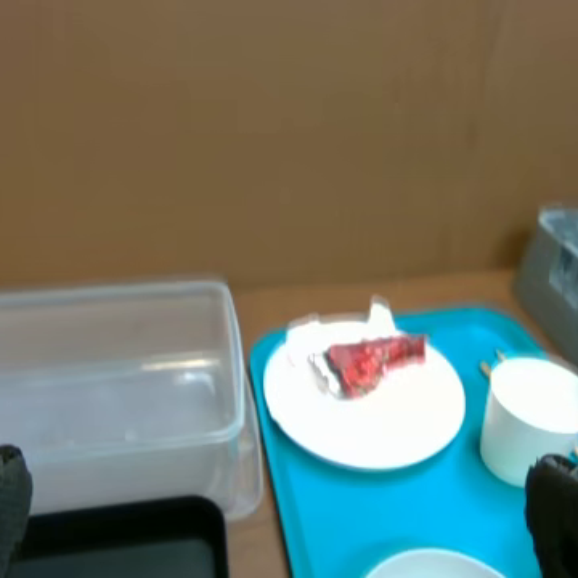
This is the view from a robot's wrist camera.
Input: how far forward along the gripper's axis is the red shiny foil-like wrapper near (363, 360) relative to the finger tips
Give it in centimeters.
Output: 32 cm
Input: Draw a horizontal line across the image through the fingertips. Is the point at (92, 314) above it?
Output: yes
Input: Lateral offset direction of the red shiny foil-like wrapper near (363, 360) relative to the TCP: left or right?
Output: right
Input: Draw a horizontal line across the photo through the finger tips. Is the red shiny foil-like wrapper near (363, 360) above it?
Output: yes
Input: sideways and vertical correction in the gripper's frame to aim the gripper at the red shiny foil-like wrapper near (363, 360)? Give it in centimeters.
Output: right: 7 cm, down: 19 cm
